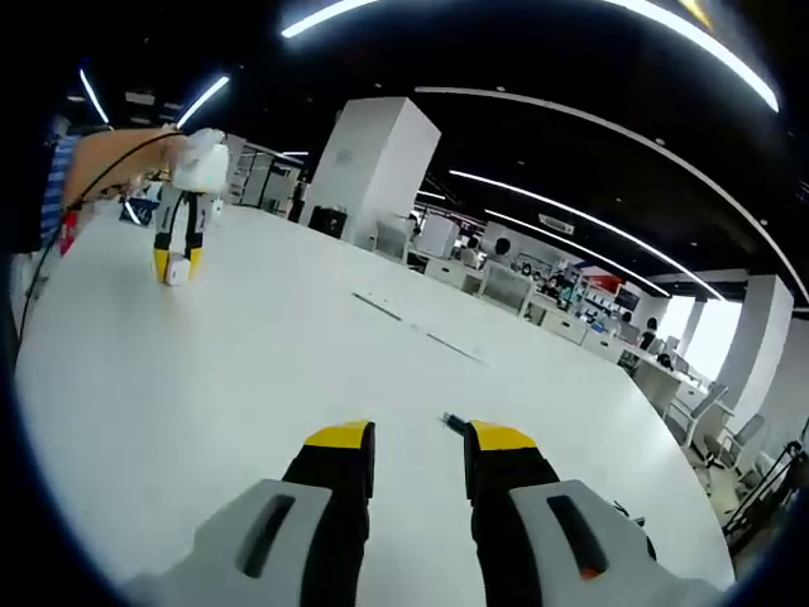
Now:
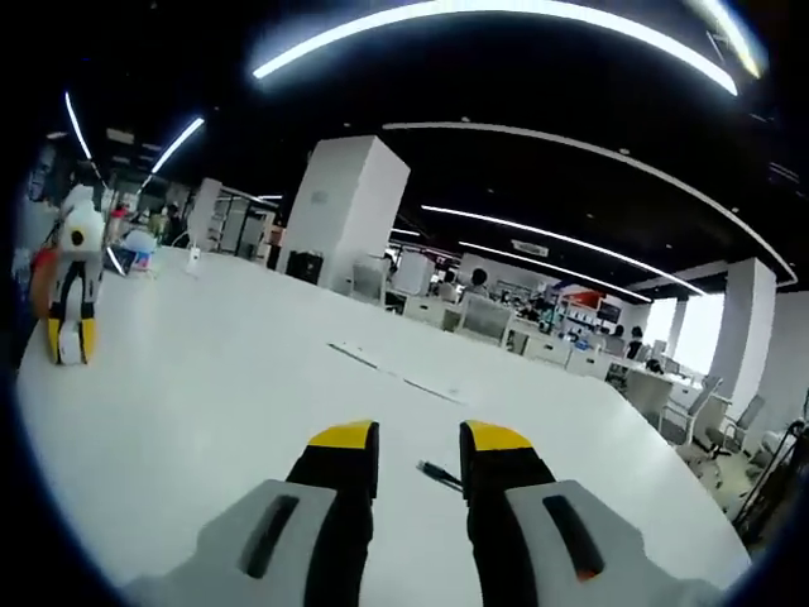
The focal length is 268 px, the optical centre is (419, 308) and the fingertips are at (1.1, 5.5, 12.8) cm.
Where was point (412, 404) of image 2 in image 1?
[435, 359]
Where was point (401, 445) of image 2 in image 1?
[423, 400]
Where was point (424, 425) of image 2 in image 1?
[445, 382]
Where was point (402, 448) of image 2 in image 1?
[424, 402]
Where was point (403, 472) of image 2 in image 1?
[424, 428]
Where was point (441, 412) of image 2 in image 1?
[463, 371]
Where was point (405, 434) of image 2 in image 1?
[426, 389]
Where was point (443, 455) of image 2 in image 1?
[465, 411]
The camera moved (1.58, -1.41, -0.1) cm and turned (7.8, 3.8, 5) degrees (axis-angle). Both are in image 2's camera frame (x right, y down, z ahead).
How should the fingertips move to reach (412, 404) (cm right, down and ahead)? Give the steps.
In image 1: (435, 359)
Lens distortion: small
Corrected for the turn = (435, 359) rotated by (-7.8, -3.8, -5) degrees = (424, 397)
Parallax in x = 424 - 412 = 12 px
Pixels from centre = 424 - 419 = 5 px
Depth = (focal length × move right - pixels from centre × move ahead) / parallax = (268 × 1.58 - 5 × (-0.1)) / 12 = (423.44 - (-0.5)) / 12 = 423.94 / 12 = 35.3 cm
Right of the camera ≈ -0.9 cm
Down from the camera ≈ 13.3 cm
Offset = (right, down, depth) - fingertips = (-0.9, 13.3, 35.3) - (1.1, 5.5, 12.8) = (-2.0, 7.8, 22.5) cm
Would closing now pinch that exact spot? no
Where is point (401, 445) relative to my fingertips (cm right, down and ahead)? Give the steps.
In image 1: (423, 400)
Lens distortion: too large to triangulate
Depth by eye ≈ 25.3 cm
Right of the camera ≈ -1.9 cm
Down from the camera ≈ 14.4 cm
Offset = (right, down, depth) - fingertips = (-1.9, 14.4, 25.3) - (1.1, 5.5, 12.8) = (-3.0, 8.9, 12.5) cm
Would closing now pinch that exact spot? no
